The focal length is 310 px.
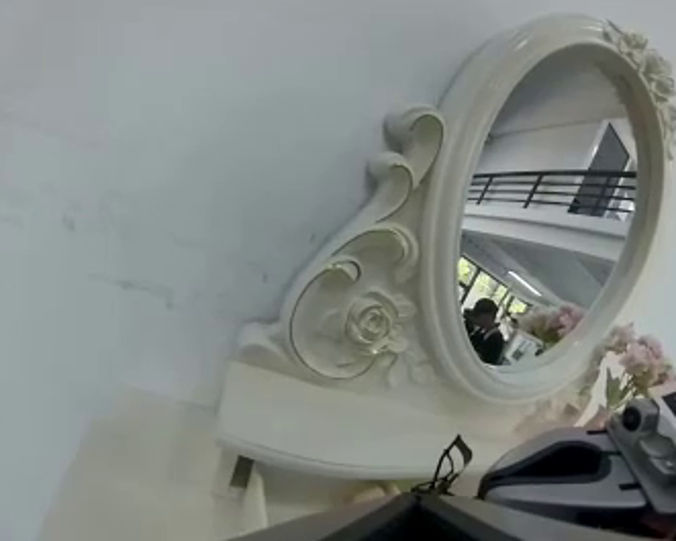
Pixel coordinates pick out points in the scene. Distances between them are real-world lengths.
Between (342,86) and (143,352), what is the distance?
36.4 centimetres

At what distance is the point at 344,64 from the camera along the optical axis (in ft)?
1.090

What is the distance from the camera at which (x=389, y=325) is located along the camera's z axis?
1.080 ft

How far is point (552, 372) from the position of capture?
445 mm

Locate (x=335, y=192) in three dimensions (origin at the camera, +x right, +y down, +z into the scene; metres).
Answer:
(-0.003, -0.087, 0.356)

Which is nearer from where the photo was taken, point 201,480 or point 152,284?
point 201,480

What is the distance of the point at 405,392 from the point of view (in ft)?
1.240

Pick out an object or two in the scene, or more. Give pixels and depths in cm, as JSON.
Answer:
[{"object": "curler", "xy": [454, 462], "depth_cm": 29.2}]

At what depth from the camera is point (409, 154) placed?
334 mm

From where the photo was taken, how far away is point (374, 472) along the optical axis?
0.755ft

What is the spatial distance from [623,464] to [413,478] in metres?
0.199

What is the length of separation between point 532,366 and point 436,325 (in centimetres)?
27.4

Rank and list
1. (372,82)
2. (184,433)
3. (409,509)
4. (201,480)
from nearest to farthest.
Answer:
(409,509)
(201,480)
(184,433)
(372,82)

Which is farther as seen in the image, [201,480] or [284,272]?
[284,272]

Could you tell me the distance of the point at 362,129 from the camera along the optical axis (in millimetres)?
350

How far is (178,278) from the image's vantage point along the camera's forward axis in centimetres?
33.3

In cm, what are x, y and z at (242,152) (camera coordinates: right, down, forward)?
(-10.0, -12.4, 32.9)

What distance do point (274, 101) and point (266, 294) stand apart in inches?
8.15
